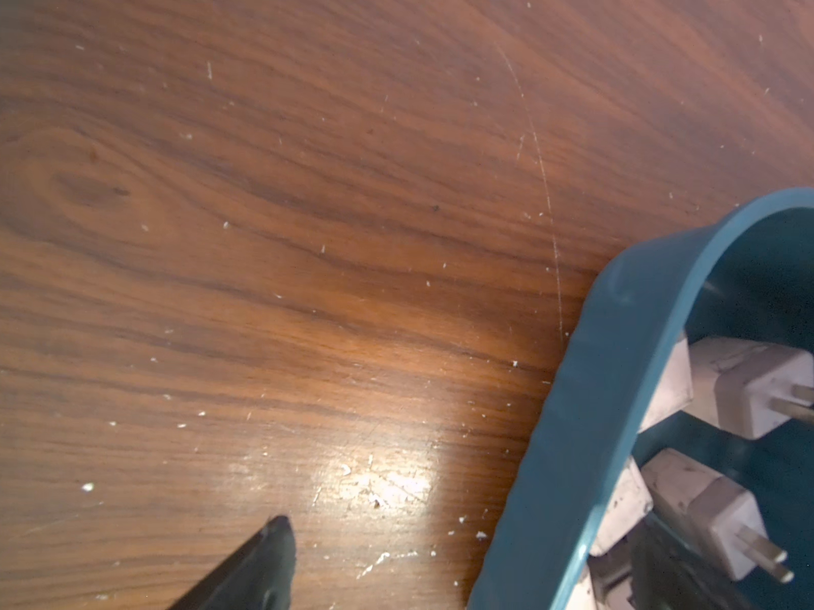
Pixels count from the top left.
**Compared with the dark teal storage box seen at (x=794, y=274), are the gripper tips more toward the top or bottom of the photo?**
Bottom

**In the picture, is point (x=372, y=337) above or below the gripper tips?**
Above

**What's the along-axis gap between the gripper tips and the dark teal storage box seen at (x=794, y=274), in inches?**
3.2 inches

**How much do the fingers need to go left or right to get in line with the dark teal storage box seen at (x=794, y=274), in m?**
Right by 0.152 meters

